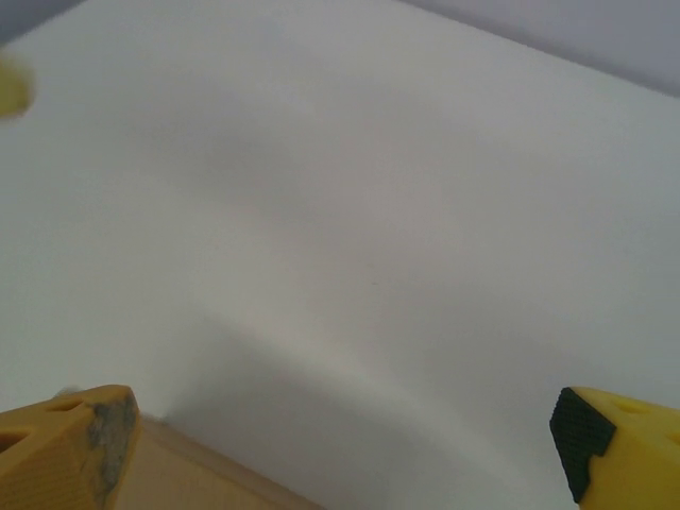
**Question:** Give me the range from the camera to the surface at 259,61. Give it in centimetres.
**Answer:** That's 46.7 cm.

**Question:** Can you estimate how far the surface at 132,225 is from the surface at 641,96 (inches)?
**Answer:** That's roughly 19.3 in.

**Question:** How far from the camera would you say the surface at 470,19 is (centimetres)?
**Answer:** Depth: 48.2 cm.

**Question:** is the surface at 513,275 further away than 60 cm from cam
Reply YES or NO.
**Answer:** NO

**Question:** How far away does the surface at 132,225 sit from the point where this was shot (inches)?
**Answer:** It's roughly 14.2 in from the lens.

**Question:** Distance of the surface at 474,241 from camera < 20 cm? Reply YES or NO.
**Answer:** NO

